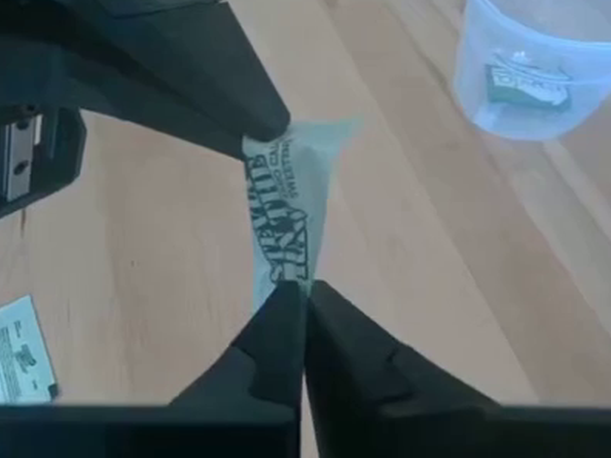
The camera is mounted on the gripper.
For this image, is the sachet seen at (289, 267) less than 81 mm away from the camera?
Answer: No
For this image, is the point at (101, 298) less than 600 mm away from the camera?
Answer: Yes
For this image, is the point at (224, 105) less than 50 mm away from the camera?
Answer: No
